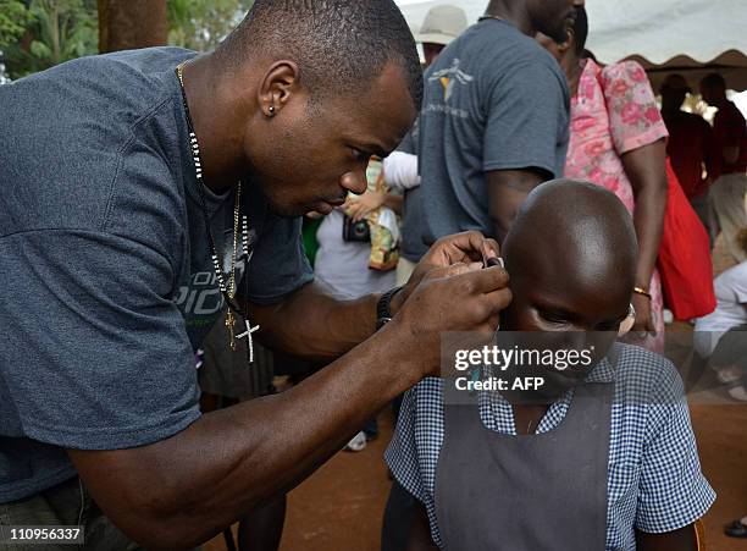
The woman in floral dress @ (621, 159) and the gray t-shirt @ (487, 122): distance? 46.0 cm
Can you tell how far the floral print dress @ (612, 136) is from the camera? 315.5 cm
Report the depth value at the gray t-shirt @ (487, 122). 292.3 cm
